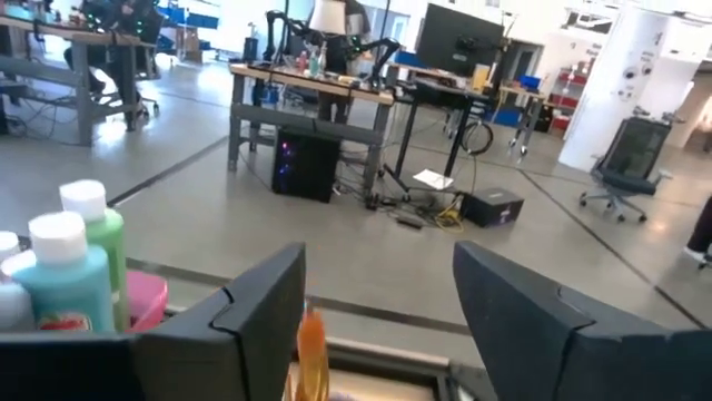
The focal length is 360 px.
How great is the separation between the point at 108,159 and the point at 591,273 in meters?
3.640

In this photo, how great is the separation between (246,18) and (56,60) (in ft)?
9.084

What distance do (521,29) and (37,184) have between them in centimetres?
614.2

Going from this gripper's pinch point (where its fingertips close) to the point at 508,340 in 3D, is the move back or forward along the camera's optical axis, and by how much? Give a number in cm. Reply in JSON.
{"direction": "back", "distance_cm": 2.9}

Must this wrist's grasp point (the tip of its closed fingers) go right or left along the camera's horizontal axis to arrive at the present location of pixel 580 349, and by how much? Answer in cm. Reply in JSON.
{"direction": "right", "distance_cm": 2.7}

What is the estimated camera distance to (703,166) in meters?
5.477

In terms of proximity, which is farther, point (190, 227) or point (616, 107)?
point (616, 107)

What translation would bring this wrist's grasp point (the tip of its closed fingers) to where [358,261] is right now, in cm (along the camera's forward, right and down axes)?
(203.6, 1.8, 36.1)

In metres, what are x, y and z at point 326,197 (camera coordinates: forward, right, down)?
(2.756, -0.208, 0.006)

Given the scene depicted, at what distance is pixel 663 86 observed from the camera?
4975 millimetres

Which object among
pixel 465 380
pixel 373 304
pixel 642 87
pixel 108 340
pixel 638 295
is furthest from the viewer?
pixel 642 87

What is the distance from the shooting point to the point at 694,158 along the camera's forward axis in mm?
5558

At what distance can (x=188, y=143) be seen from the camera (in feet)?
10.979

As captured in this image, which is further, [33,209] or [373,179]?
[373,179]

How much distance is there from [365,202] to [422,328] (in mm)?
1337

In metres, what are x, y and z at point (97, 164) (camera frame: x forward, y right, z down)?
(2.611, -1.868, -0.236)

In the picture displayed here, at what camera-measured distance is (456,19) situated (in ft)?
8.482

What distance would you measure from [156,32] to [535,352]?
4154mm

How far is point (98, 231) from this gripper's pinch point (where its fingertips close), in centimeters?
26.2

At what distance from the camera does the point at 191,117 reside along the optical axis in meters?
4.079

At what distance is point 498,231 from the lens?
2.923 m

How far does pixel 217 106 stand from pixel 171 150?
176.9 centimetres

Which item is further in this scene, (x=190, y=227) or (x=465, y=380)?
(x=190, y=227)

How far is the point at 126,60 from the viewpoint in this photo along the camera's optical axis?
10.162 ft

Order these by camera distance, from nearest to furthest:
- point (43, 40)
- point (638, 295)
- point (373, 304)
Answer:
1. point (373, 304)
2. point (638, 295)
3. point (43, 40)

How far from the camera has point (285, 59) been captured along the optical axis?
312.8 centimetres

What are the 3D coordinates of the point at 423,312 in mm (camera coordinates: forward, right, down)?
(1822, 349, 581)
